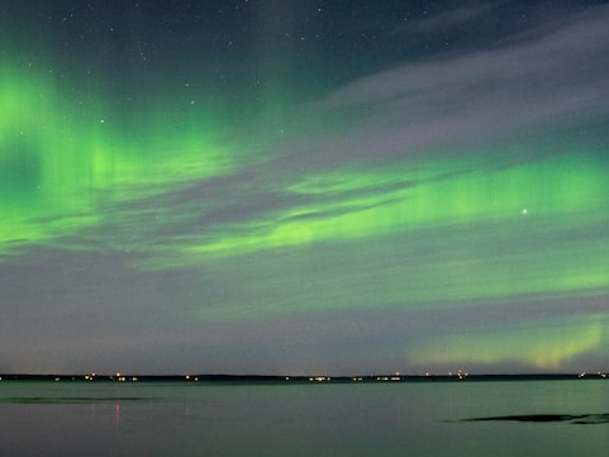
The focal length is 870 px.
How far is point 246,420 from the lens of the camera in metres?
78.8

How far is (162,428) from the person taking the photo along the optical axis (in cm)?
6807

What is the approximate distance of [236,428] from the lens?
223ft

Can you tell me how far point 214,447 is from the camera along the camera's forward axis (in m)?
50.4

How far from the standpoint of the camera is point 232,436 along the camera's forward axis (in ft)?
195

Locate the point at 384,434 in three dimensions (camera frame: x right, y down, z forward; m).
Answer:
(5.40, 14.03, 59.66)

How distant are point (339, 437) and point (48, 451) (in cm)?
1910

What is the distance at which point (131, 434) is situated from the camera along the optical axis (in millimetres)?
61340

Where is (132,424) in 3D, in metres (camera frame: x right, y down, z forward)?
(-14.49, 16.54, 73.80)

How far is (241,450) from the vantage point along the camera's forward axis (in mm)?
48614

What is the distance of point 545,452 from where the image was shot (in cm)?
4449

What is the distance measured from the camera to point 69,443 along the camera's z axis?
175 ft

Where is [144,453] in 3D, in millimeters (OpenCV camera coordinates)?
(-8489, 12005, 46766)
